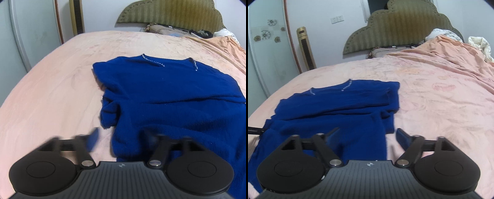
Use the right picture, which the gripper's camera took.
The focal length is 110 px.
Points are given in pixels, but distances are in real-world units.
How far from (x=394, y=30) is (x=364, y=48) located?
1.650 feet

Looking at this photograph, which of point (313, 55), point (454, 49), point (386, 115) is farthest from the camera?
point (313, 55)

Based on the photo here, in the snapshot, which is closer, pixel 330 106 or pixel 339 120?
pixel 339 120

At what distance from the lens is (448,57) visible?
495 millimetres

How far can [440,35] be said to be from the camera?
2.044 feet

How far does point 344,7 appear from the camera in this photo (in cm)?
115.7

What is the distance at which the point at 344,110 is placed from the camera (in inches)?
11.79

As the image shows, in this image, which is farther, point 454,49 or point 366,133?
point 454,49

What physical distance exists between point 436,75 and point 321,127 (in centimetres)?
44.9

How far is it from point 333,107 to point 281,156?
265 mm

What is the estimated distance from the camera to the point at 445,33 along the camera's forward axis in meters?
0.655

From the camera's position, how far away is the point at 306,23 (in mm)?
1181

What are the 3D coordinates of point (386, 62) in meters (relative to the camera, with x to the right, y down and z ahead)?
(0.092, -0.246, 0.659)

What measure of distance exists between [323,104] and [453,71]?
54.6 cm

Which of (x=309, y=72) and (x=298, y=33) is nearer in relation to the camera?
(x=309, y=72)

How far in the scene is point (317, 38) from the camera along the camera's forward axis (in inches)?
52.95

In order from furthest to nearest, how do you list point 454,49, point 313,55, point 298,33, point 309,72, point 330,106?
point 313,55
point 298,33
point 309,72
point 454,49
point 330,106

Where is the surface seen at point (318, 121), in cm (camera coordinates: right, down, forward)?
(-12.2, 4.4, 24.6)

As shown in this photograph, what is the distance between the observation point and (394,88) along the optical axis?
346mm

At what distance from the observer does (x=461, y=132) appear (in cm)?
17.1

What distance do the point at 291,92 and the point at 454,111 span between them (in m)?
0.756

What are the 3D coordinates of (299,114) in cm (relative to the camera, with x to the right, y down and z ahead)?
(-23.1, 3.4, 31.5)

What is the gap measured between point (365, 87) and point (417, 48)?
566 mm
